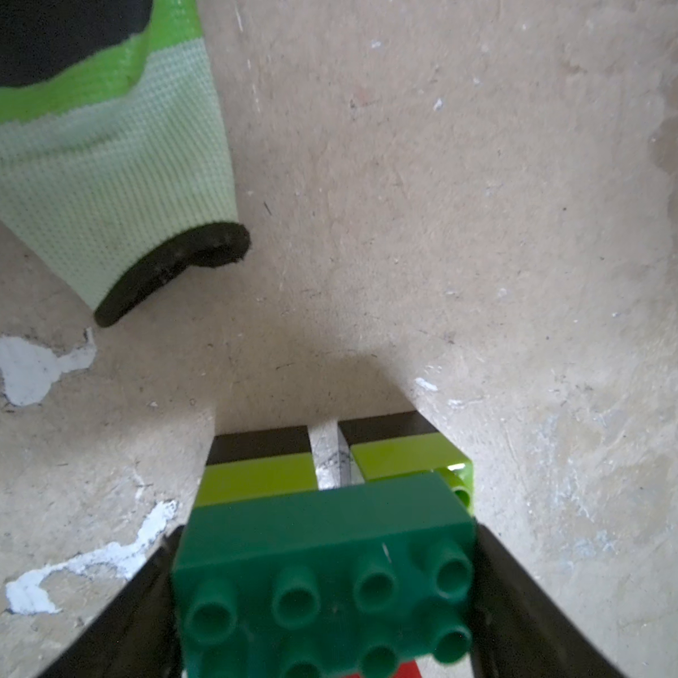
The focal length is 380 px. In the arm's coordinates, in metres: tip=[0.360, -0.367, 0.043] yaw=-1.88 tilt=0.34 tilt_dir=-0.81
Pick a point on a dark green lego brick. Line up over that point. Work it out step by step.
Dark green lego brick: at (322, 585)
Going straight down, the gripper lands at: (335, 547)
Offset right in the image ≈ -0.006 m
Offset up in the image ≈ 0.005 m (measured in the arm's xy plane; from this camera angle, the point appears below the landing spot)
Image right, in the arm's axes = (cos(yaw), sin(yaw)) = (cos(-1.88), sin(-1.88)) = (-0.304, -0.953)
Image up, in the arm's axes = (-sin(yaw), cos(yaw)) = (0.953, -0.304)
Move = offset right × image right + offset up × image up = -0.006 × (-0.304, -0.953) + 0.005 × (0.953, -0.304) = (0.007, 0.004) m
Target = tip + move = (0.360, -0.367) + (0.007, 0.004) = (0.367, -0.363) m
Distance to move = √(0.007² + 0.004²) = 0.008 m
Lined up before the move (within 0.02 m)? 0.008 < 0.02, so yes
